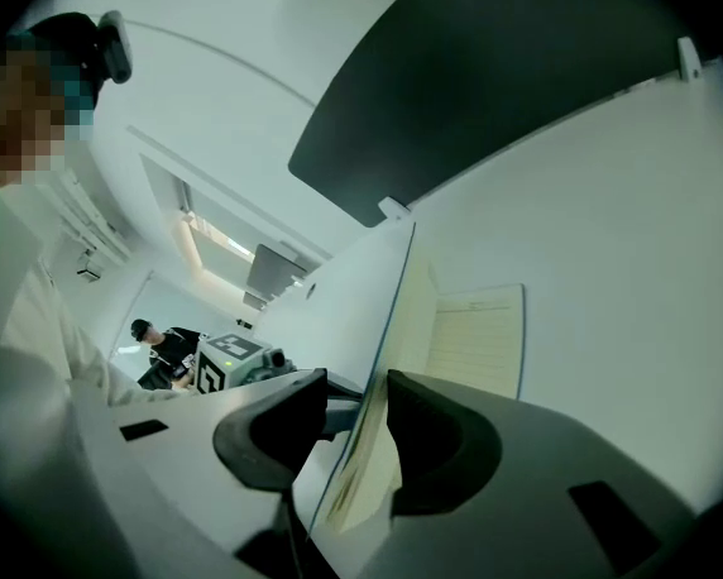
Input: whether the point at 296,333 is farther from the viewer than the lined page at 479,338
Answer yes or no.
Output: yes
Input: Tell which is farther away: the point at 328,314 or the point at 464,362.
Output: I'd go with the point at 328,314.
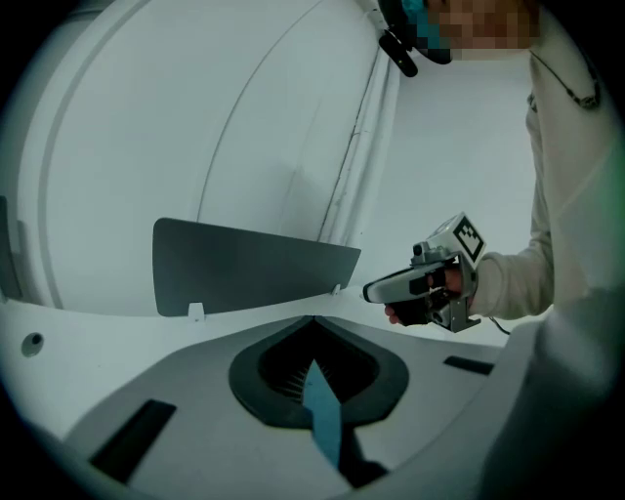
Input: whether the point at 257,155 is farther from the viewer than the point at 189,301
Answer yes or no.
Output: yes
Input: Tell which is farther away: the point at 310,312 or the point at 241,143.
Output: I'd go with the point at 310,312.
